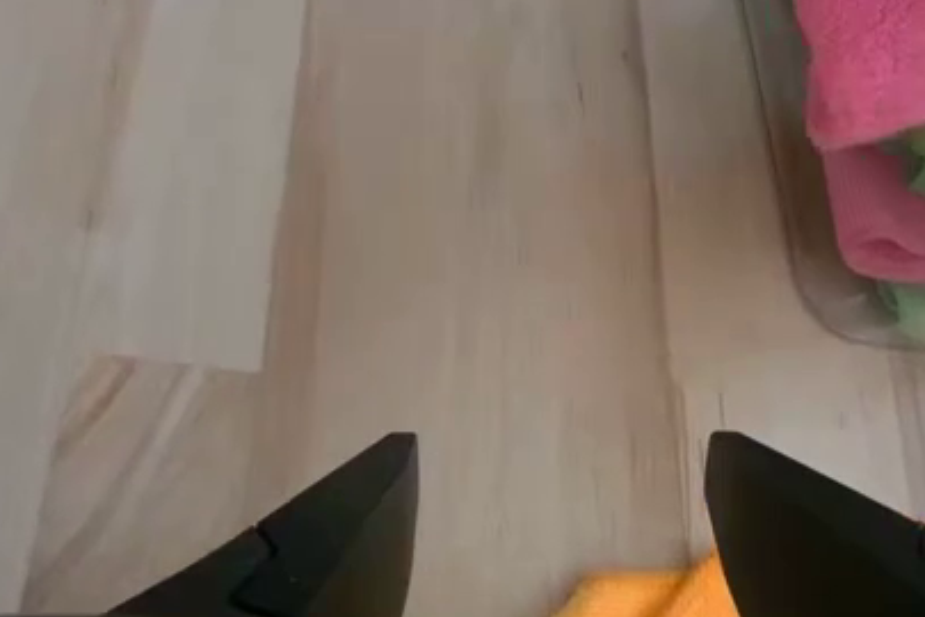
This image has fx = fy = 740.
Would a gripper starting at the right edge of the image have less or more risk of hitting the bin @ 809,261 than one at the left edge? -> more
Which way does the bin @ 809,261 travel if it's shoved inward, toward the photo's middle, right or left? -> left
